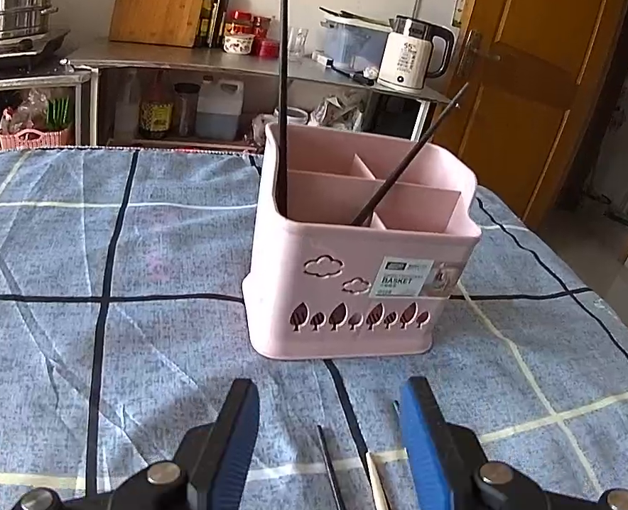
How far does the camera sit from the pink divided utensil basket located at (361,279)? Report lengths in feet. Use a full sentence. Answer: From the viewpoint of this photo, the pink divided utensil basket located at (361,279) is 0.9 feet away.
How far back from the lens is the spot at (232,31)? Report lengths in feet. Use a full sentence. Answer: The camera sees the spot at (232,31) at a depth of 4.4 feet.
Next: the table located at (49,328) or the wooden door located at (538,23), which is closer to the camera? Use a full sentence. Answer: In the comparison between the table located at (49,328) and the wooden door located at (538,23), the closer to the camera is the table.
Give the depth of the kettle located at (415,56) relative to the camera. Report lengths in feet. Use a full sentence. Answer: Along the camera's viewing axis, the kettle located at (415,56) is 3.9 feet out.
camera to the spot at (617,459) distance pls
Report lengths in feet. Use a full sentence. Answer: The z-distance from the camera to the spot at (617,459) is 0.9 feet.
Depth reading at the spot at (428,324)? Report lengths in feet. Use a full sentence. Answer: Seen from the camera, the spot at (428,324) lies at a depth of 1.1 feet.
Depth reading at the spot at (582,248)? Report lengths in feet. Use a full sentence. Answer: The z-distance from the camera to the spot at (582,248) is 8.1 feet.
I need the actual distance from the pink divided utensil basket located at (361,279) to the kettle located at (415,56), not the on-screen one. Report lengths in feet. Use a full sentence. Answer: The distance separating the pink divided utensil basket located at (361,279) and the kettle located at (415,56) is roughly 3.7 feet.
